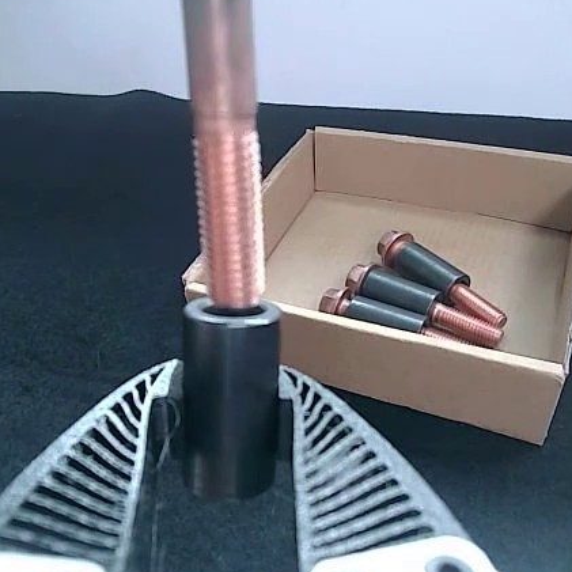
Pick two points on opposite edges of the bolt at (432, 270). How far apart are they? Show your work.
Physical size ≈ 7.3 cm
Edges: (381, 239), (505, 314)
Size in the image = sqrt((505 - 381)^2 + (314 - 239)^2) = 145 px
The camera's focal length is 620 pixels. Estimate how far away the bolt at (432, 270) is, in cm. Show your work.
Depth = focal length * physical size / size in the image = 620 * 7.3 / 145 = 31.2 cm
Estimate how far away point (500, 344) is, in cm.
29.1
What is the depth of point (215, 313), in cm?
11.6
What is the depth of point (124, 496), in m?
0.094
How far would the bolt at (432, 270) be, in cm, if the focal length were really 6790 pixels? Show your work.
Depth = focal length * physical size / size in the image = 6790 * 7.3 / 145 = 341.8 cm
